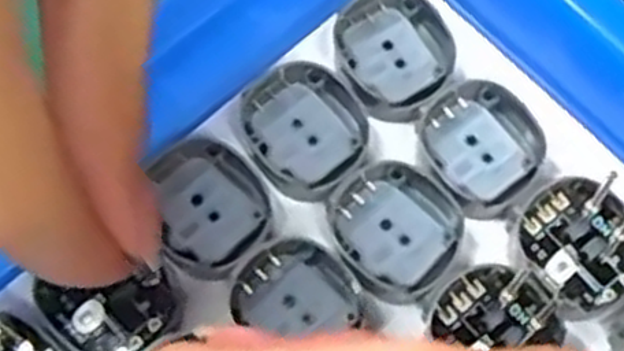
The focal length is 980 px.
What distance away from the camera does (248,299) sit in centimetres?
20.7

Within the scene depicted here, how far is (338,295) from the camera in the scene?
20.5cm

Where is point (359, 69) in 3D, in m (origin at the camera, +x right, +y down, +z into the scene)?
(0.011, -0.024, 0.222)

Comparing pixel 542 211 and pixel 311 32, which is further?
pixel 311 32

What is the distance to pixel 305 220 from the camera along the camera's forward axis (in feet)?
0.71

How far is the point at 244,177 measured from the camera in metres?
0.21

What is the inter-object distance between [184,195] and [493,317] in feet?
0.23

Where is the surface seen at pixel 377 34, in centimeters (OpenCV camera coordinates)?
(1.5, -3.3, 22.5)

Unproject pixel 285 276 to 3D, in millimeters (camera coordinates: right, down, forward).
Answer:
(-6, 21, 207)

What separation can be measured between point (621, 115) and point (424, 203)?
0.169 ft

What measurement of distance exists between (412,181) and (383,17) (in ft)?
0.13

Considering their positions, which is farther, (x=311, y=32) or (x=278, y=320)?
(x=311, y=32)

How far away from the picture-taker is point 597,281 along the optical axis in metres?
0.20

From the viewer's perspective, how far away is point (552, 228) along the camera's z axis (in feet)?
0.68

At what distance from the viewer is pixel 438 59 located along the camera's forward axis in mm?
222

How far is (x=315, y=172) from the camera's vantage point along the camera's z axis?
0.704 ft

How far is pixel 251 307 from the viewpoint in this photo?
207 millimetres

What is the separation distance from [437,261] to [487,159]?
2.6 cm

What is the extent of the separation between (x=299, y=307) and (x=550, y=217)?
0.06 metres
